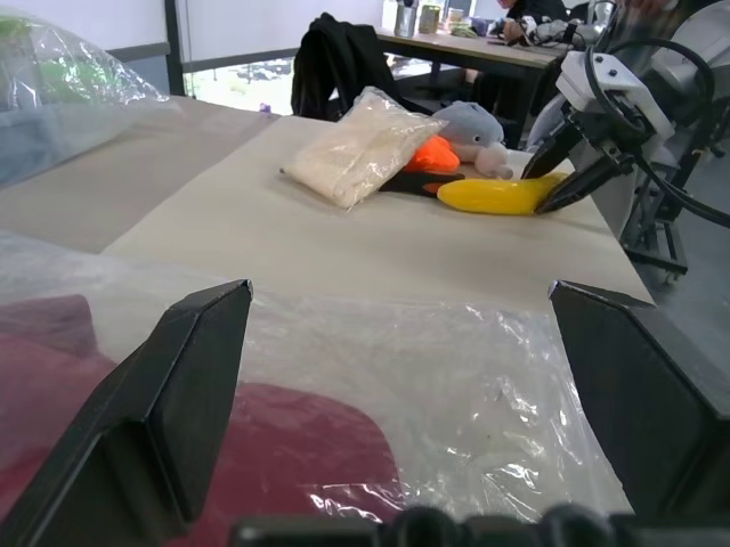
1. What is the depth value of pixel column 89, row 269?
Approximately 23.8 centimetres
2. I'd like the distance from the camera to pixel column 248, row 180.
Approximately 39.0 centimetres
3. Tell me by how much pixel column 545, row 149 is farther from the camera than pixel column 645, row 435.
Approximately 33.4 centimetres
4. Estimate depth: pixel column 6, row 268.
Approximately 22.3 centimetres
5. Let me know the depth of pixel column 142, row 495.
Approximately 6.1 centimetres
6. What depth does the camera see pixel column 712, row 46 at?
Approximately 32.4 centimetres
7. Say how far pixel column 545, row 149 is from pixel column 712, row 46.
Approximately 13.3 centimetres
